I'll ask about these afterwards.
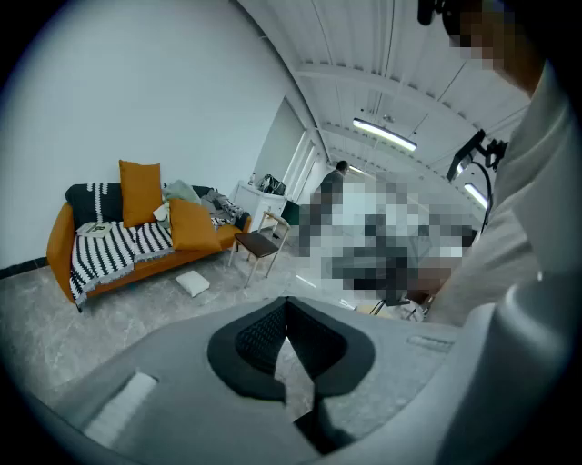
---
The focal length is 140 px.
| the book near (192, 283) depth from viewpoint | 3.2 feet |
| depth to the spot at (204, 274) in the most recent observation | 3.8 feet |
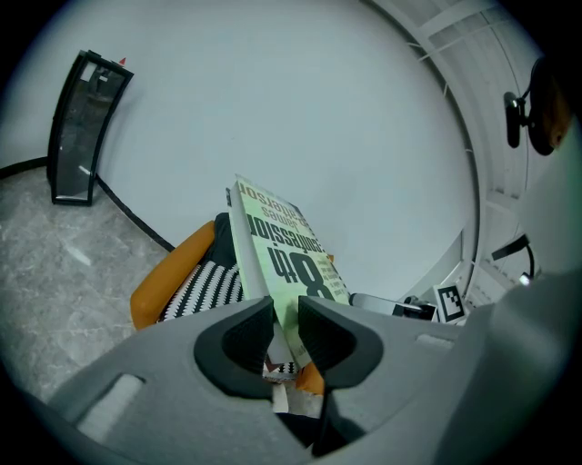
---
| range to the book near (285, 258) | 0.5 feet |
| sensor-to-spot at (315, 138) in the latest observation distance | 1.3 feet |
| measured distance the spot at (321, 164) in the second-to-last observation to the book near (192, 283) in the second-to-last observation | 16.3 feet |
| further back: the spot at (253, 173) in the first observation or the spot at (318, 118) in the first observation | the spot at (318, 118) in the first observation |
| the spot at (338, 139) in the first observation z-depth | 10.8 feet |
